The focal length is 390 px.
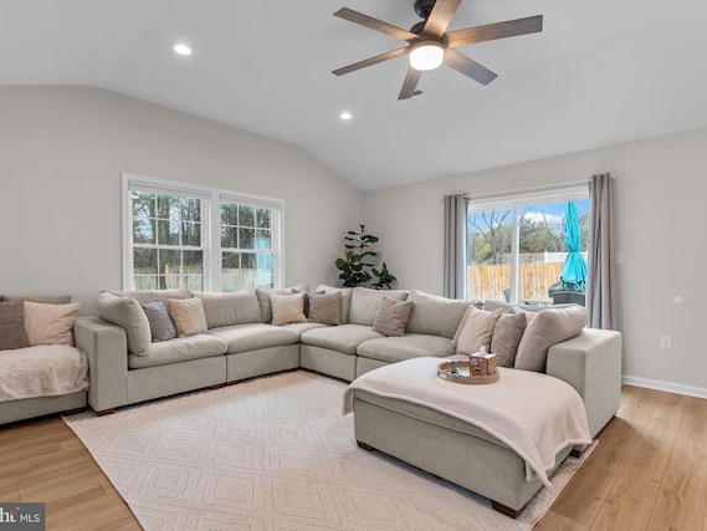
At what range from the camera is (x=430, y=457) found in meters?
2.13

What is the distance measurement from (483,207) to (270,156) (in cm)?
298

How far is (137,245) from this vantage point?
170 inches

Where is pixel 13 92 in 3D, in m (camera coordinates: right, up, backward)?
(-3.02, 1.53, -3.52)

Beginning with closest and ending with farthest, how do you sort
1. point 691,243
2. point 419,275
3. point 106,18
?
point 106,18 → point 691,243 → point 419,275

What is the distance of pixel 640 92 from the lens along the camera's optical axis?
3429 millimetres

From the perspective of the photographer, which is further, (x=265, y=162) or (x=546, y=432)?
(x=265, y=162)

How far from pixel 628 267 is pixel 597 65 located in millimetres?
2004

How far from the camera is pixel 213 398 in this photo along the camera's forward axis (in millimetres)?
3459

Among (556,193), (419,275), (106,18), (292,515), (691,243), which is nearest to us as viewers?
(292,515)

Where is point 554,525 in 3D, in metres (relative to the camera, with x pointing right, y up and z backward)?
(0.92, -1.19, -1.79)

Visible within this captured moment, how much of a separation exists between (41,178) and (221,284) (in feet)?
6.78

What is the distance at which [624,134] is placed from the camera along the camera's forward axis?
394cm

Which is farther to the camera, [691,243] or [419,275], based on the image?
[419,275]

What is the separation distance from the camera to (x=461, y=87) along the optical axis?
3.92 meters

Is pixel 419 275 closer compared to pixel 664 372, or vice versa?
pixel 664 372

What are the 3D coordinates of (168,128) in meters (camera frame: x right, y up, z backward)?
(-2.09, 1.54, -4.46)

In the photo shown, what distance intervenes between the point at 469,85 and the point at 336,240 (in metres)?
3.11

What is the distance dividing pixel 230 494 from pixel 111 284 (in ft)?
9.65

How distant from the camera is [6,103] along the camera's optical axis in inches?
137

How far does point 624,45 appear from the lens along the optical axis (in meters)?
3.04

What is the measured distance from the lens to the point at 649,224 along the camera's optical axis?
389cm

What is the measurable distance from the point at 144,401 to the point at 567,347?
129 inches
